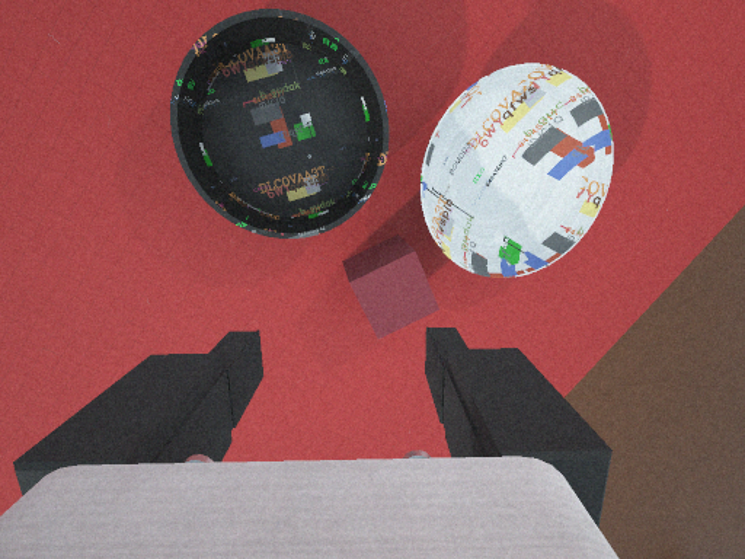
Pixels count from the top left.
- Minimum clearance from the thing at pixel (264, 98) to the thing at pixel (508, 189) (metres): 0.025 m
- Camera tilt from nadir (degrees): 22 degrees
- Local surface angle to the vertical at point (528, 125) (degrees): 56 degrees
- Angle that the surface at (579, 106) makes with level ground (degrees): 57 degrees
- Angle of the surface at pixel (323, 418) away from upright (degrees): 90 degrees
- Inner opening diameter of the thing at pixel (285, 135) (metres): 0.105 m
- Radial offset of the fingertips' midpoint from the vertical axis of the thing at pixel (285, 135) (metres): 0.080 m
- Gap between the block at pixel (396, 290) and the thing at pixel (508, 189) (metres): 0.015 m
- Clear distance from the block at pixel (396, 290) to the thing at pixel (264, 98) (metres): 0.036 m
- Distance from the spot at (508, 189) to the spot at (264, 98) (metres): 0.180 m
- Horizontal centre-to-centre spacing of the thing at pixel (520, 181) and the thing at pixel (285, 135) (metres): 0.146 m
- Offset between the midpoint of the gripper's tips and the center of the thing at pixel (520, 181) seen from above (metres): 0.134 m
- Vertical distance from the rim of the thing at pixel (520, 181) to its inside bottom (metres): 0.036 m
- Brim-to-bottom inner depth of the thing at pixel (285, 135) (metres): 0.042 m
